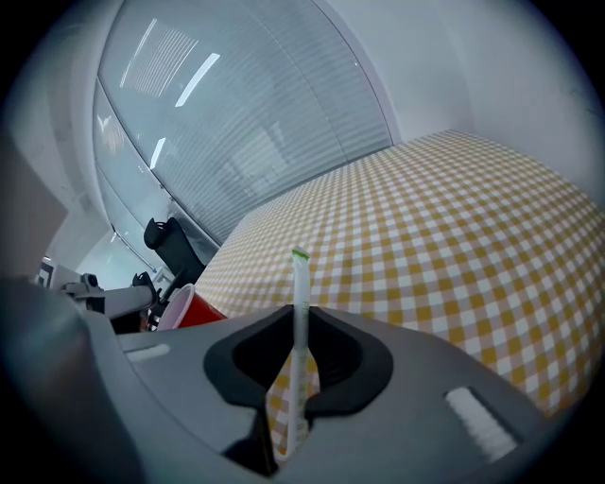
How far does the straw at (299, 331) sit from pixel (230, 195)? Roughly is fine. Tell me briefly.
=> That's roughly 659 millimetres.
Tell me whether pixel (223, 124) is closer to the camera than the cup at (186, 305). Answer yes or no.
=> No.
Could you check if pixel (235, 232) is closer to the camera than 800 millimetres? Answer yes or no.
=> Yes.
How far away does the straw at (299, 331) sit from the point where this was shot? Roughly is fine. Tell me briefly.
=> I'd say 96 millimetres.
